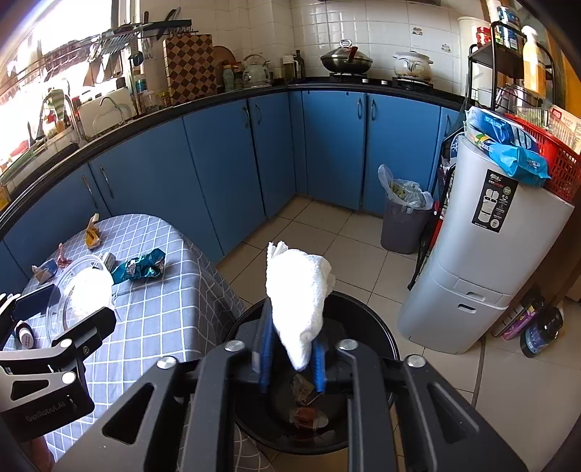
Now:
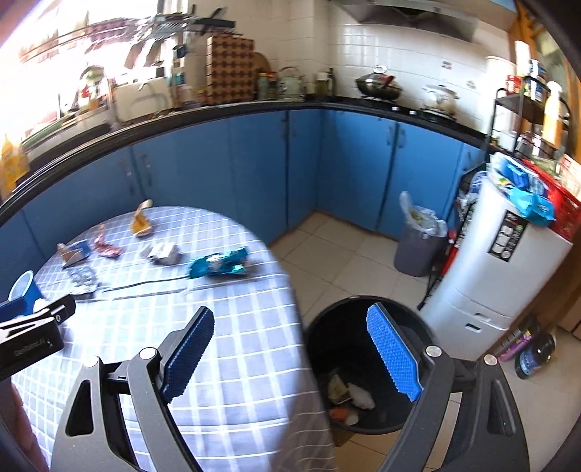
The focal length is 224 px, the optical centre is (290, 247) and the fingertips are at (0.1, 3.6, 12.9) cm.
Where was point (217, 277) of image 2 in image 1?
[137, 281]
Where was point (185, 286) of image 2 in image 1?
[114, 292]
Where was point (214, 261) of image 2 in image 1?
[130, 266]
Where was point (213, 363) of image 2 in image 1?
[121, 364]
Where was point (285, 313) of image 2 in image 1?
[182, 316]
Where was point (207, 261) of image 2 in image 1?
[125, 267]
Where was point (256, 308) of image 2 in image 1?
[162, 310]
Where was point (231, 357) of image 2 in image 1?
[135, 359]
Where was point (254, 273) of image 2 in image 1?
[168, 274]
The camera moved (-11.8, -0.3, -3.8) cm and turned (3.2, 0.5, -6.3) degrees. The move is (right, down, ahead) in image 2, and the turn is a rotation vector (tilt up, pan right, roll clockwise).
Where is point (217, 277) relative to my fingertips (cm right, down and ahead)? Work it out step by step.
Same point in image 1: (137, 281)
Lens distortion: too large to triangulate
Depth ≈ 28.7 cm
Right of the camera ≈ -9.7 cm
Down from the camera ≈ 4.0 cm
Offset = (right, down, depth) - fingertips = (-9.7, 4.0, 28.7) - (0.1, 3.6, 12.9) = (-9.8, 0.4, 15.8) cm
Would closing now pinch that exact spot? no
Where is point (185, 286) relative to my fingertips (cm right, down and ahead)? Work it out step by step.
Same point in image 1: (114, 292)
Lens distortion: too large to triangulate
Depth ≈ 27.2 cm
Right of the camera ≈ -13.9 cm
Down from the camera ≈ 5.3 cm
Offset = (right, down, depth) - fingertips = (-13.9, 5.3, 27.2) - (0.1, 3.6, 12.9) = (-14.0, 1.7, 14.3) cm
Would closing now pinch that exact spot? no
